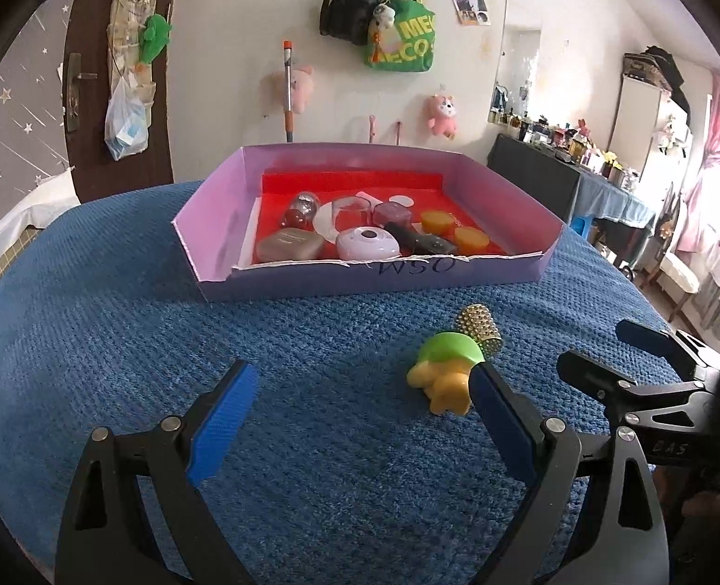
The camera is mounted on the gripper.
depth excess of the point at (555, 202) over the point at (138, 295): 854 mm
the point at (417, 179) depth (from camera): 380 mm
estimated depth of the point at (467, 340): 150 mm
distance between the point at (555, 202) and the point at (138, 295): 1443 mm
